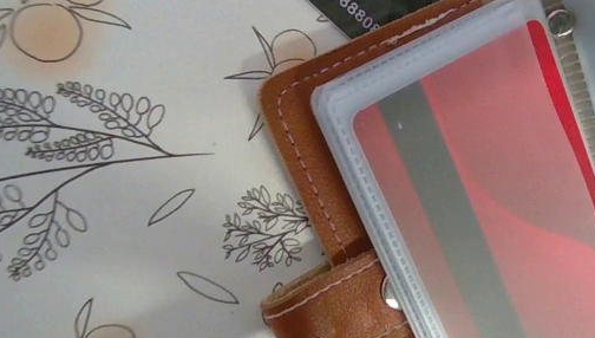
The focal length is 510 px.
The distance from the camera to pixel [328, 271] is 11.2cm.
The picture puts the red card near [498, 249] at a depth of 10.9cm.
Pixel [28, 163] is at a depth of 9.8cm.
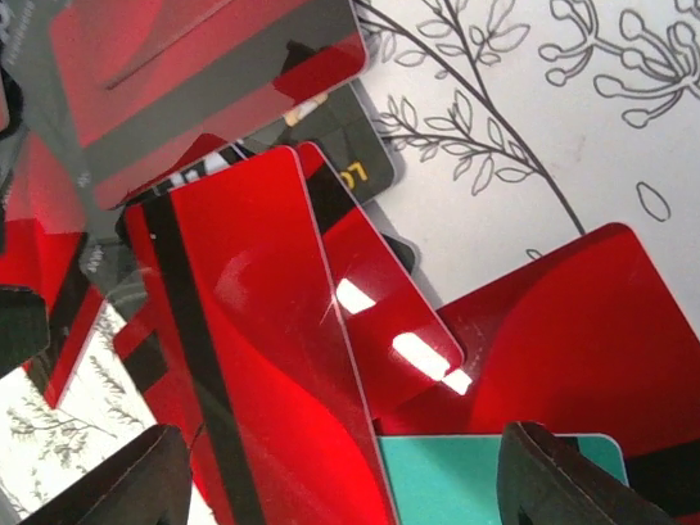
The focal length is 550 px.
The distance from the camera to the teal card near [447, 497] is 10.9cm.
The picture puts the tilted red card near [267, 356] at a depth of 12.5cm.
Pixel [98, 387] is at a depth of 16.6cm.
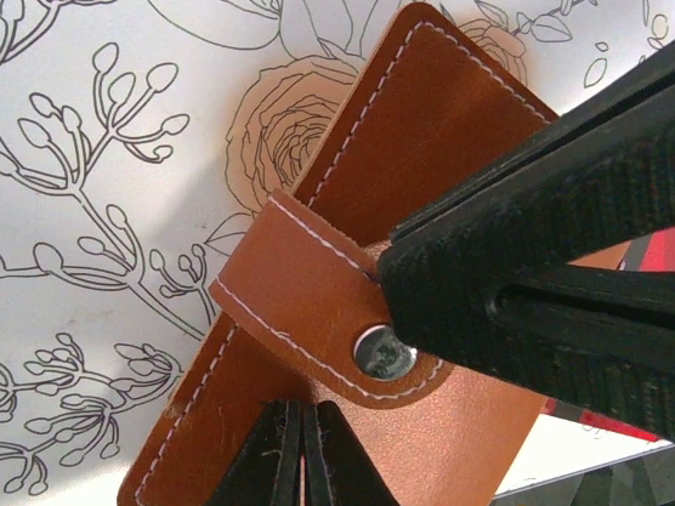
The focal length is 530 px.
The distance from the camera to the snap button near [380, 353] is 8.0cm.
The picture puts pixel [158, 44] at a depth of 8.9cm.
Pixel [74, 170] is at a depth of 8.7cm.
